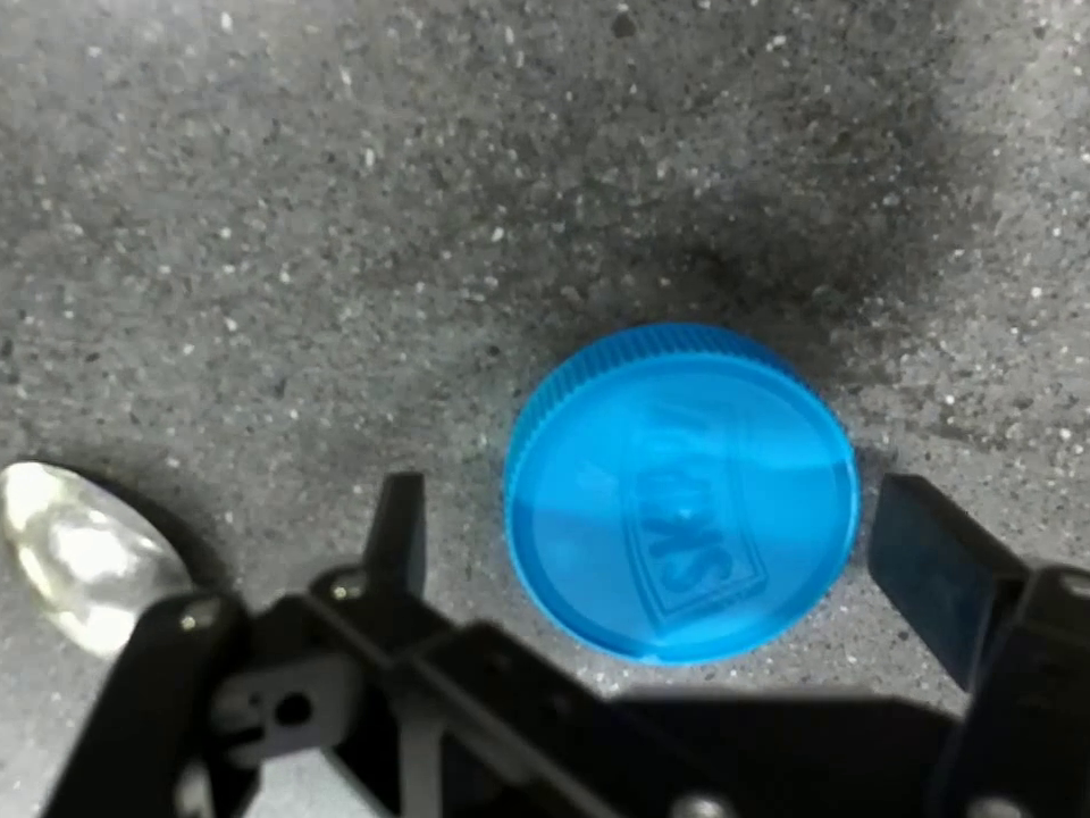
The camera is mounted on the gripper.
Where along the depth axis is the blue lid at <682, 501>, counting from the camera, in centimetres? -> 16.8
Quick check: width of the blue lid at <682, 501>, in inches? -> 2.7
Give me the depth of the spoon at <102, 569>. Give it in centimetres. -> 18.6
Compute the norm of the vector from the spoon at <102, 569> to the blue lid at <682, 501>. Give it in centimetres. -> 12.8
